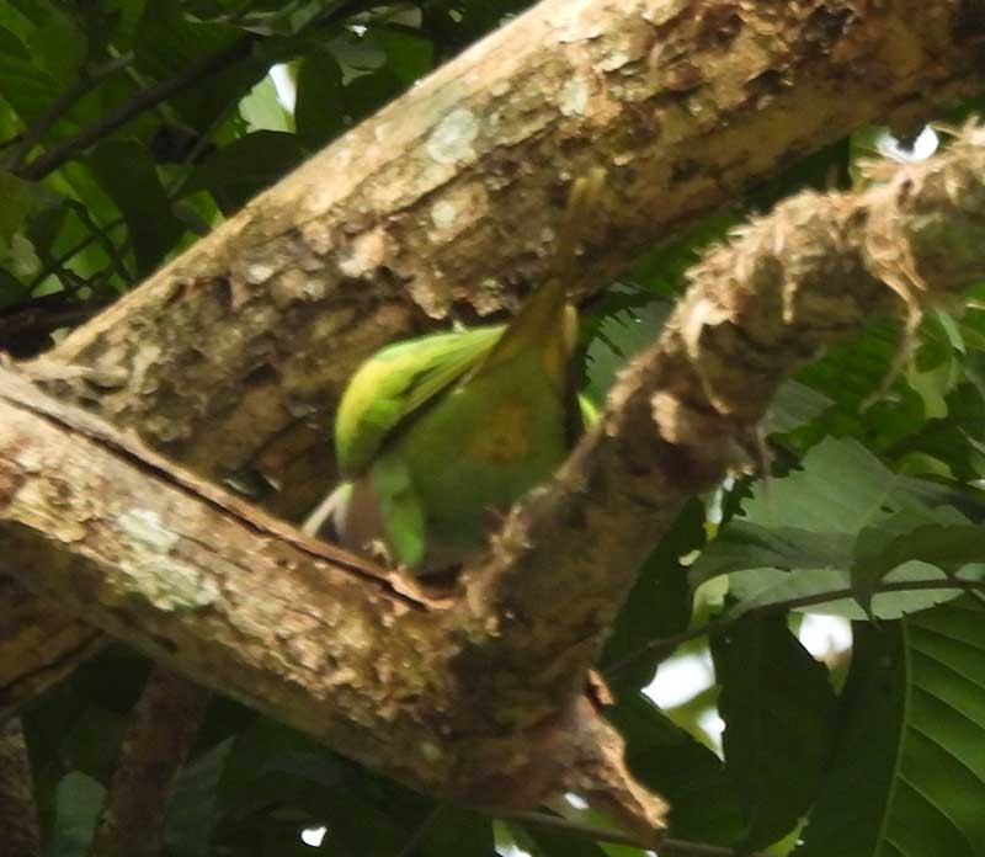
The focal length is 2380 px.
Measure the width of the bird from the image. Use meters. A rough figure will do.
0.09
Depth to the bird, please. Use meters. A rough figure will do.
0.99
